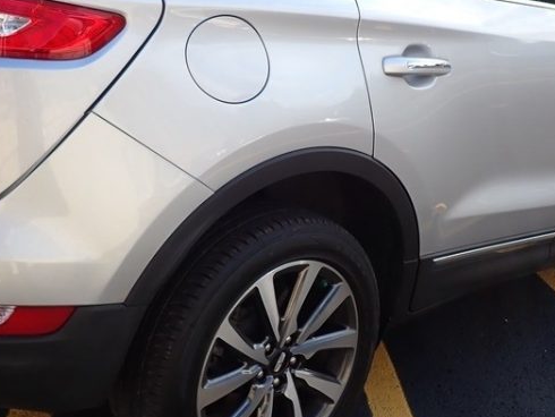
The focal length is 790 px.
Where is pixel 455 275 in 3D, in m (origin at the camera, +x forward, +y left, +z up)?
(2.67, -0.59, -0.22)

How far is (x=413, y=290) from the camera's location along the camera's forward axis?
2.56 m

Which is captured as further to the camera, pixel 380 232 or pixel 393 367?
pixel 393 367

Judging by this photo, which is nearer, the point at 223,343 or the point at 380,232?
the point at 223,343

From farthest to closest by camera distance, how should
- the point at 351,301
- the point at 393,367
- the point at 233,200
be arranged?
1. the point at 393,367
2. the point at 351,301
3. the point at 233,200

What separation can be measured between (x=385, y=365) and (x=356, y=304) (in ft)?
2.62

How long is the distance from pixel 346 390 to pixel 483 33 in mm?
1182

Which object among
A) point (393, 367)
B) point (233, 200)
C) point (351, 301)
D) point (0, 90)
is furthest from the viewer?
point (393, 367)

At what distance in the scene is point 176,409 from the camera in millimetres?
2010

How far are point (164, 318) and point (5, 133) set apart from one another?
1.97ft

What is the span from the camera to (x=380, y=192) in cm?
232

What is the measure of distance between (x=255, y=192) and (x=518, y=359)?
1.63 metres

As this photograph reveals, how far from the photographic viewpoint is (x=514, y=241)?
2.81 m

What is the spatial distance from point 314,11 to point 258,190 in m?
0.49

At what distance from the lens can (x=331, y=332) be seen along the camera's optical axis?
2.36m

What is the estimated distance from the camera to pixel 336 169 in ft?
7.06

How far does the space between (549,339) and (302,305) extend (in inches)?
59.3

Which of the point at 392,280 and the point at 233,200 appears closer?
the point at 233,200

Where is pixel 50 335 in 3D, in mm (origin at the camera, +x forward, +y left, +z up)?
(1812, 514, -286)

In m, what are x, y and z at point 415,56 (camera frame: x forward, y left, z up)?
(2.28, -0.40, 0.44)

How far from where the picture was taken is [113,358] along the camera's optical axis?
6.24 feet

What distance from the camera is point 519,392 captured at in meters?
2.93

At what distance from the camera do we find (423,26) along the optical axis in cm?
231
